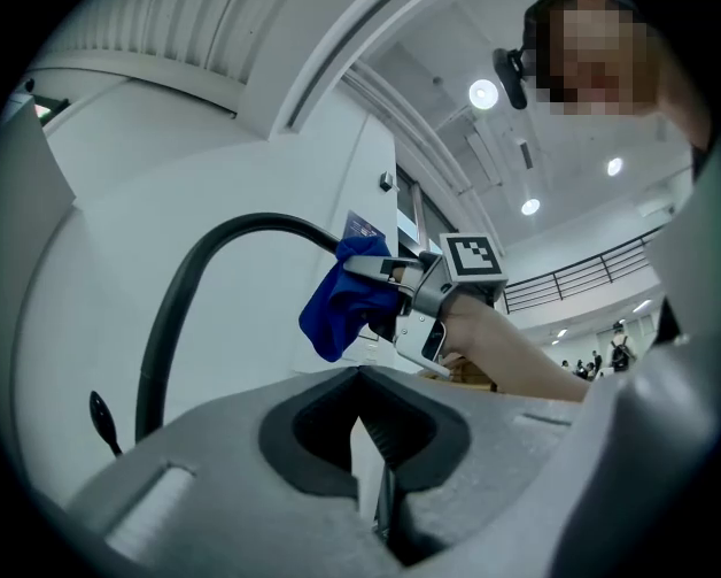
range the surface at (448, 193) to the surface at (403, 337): 3.99 metres
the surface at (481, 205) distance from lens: 3.30 metres
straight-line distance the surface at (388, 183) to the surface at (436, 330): 1.41 metres
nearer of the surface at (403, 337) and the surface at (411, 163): The surface at (403, 337)
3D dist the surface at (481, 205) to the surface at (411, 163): 2.04 metres
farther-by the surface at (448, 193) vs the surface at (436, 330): 2.94 metres
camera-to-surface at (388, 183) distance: 1.25 metres
